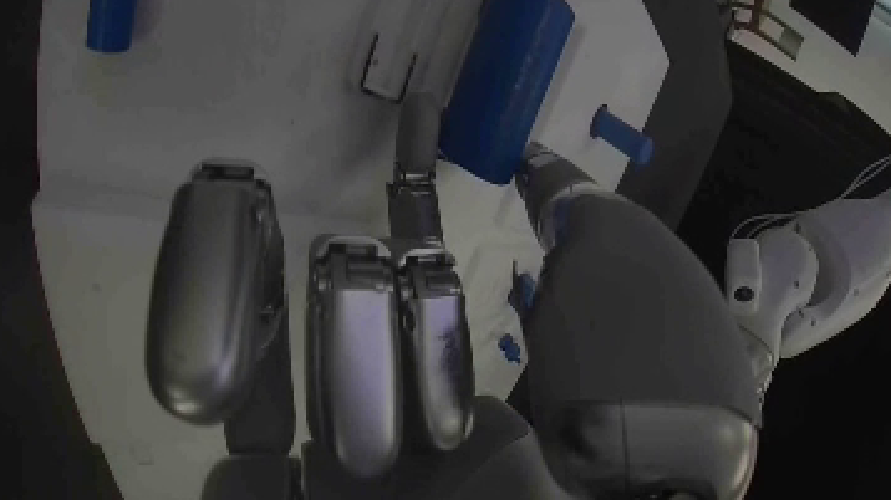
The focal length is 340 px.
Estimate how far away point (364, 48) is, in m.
0.118
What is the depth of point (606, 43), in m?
0.204
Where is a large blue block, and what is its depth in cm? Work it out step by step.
Pixel: (506, 73)
Edge pixels: (462, 62), (547, 92)
Span in pixels = √((547 - 462)² + (92 - 62)²) = 90 px
True span ≈ 3.4 cm
Distance from the camera = focal length × true span / span in pixels = 340 × 3.4 / 90 = 12.8 cm
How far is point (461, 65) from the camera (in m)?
0.131
